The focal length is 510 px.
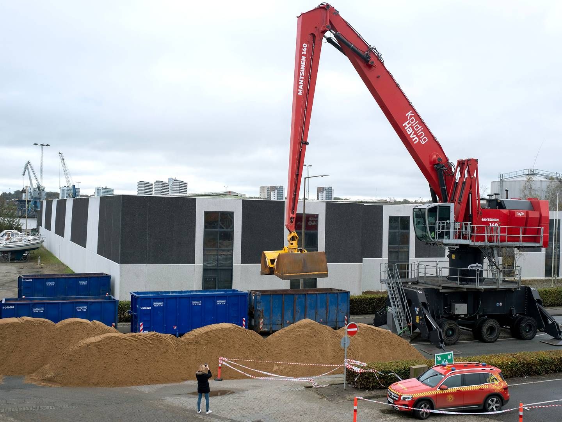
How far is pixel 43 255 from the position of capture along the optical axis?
220 ft

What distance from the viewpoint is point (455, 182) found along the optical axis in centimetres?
2550

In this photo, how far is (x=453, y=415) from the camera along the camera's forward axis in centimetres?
1440

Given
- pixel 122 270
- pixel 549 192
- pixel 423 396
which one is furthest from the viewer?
pixel 549 192

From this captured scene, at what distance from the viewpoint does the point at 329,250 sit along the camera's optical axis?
3541cm

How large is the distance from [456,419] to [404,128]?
14699 millimetres

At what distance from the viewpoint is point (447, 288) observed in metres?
25.1

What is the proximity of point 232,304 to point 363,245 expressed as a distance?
17.7m

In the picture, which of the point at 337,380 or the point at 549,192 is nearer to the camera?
the point at 337,380

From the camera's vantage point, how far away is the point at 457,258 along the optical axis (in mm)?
26266

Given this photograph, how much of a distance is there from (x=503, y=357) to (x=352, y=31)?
1503 cm

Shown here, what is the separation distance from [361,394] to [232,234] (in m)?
18.3

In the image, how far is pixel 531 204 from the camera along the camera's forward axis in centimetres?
2686

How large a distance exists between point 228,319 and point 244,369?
19.3ft

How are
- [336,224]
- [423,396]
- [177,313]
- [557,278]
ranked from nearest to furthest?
[423,396] → [177,313] → [336,224] → [557,278]

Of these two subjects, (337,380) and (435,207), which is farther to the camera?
(435,207)

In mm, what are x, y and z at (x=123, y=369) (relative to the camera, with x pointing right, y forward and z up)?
(-5267, 16969, -5293)

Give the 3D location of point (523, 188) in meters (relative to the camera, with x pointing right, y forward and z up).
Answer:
(33.99, 71.38, 3.09)

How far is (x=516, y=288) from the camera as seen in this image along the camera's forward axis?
25.9 meters

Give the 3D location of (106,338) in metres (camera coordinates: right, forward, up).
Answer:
(-5.92, 17.28, -4.34)

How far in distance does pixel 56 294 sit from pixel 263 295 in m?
13.5

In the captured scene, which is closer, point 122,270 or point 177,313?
point 177,313

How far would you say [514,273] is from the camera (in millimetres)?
26328
